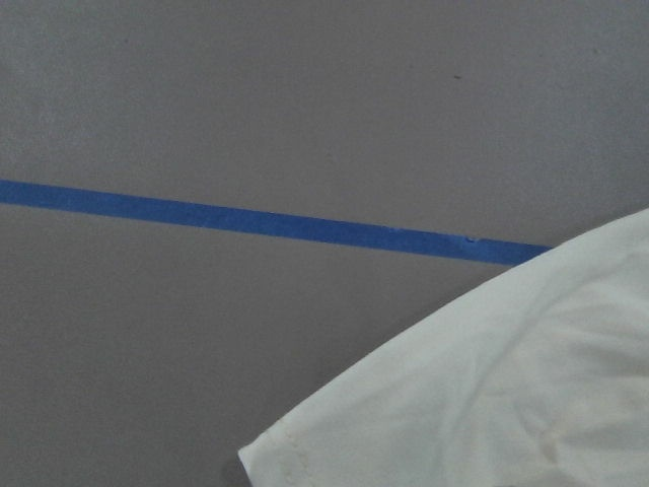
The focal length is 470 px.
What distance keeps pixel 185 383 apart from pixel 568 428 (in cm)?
13.9

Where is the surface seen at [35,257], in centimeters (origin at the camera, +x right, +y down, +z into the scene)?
(-11.3, 0.4, 18.4)

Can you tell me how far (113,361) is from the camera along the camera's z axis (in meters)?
0.17

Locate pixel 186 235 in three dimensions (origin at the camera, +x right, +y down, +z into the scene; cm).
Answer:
(-5.5, -0.4, 18.8)

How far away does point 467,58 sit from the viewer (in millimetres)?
215

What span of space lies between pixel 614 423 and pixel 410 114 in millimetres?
144

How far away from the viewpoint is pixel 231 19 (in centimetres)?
21.7

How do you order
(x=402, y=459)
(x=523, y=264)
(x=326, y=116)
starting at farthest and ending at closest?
(x=326, y=116)
(x=523, y=264)
(x=402, y=459)

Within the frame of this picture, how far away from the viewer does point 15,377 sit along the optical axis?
17.2cm

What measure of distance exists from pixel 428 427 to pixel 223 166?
0.422 feet

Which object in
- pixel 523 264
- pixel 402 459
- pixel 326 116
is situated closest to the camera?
pixel 402 459

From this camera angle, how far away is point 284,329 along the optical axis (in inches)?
7.05

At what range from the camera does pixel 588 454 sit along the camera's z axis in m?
0.17

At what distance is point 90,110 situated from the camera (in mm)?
203

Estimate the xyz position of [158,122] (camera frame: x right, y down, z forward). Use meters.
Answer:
(-0.071, -0.053, 0.202)

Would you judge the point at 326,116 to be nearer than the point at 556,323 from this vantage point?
No

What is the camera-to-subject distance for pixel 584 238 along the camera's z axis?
18.7cm

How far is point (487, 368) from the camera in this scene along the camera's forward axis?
0.17 meters

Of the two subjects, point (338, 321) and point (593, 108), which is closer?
point (338, 321)

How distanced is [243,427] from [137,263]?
0.246 feet

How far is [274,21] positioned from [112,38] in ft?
0.24
